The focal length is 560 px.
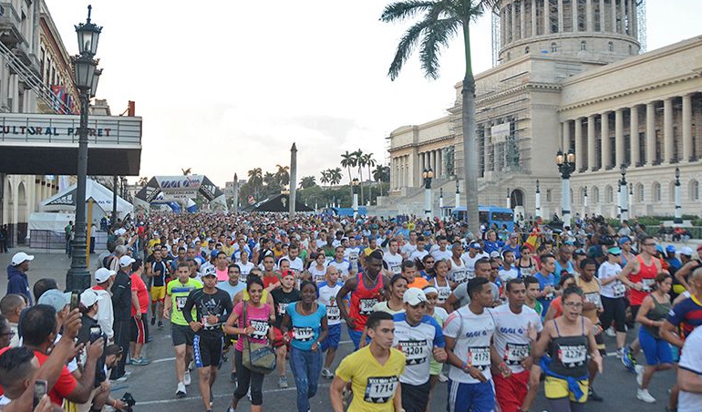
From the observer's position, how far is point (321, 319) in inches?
255

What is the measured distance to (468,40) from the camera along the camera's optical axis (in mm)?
23331

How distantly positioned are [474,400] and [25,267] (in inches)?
282

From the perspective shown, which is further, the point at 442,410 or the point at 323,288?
the point at 323,288

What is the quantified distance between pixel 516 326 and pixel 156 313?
9884mm

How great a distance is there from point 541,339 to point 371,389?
6.12 feet

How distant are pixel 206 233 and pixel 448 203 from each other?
46007 millimetres

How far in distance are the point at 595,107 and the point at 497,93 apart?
1242 centimetres

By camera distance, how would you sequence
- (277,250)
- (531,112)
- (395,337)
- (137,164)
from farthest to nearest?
(531,112), (137,164), (277,250), (395,337)

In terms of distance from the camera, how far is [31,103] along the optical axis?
102ft

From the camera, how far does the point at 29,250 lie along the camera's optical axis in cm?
2958

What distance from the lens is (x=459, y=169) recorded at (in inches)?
3059

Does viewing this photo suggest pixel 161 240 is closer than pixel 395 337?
No

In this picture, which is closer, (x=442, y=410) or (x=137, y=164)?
(x=442, y=410)

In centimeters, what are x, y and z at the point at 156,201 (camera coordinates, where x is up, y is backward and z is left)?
(38, -5175, 1806)

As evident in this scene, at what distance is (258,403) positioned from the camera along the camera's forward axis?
235 inches

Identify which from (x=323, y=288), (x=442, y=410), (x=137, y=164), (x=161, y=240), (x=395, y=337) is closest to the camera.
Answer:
(x=395, y=337)

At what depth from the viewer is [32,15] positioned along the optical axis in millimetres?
32240

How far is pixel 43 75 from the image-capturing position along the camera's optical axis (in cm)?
3716

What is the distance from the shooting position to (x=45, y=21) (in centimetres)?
3742

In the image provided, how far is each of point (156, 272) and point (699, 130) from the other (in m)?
57.4

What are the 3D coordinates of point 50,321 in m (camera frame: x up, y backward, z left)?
(-0.80, -3.88, 2.09)

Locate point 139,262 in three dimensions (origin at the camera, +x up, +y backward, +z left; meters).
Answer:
(-1.01, -9.99, 3.78)
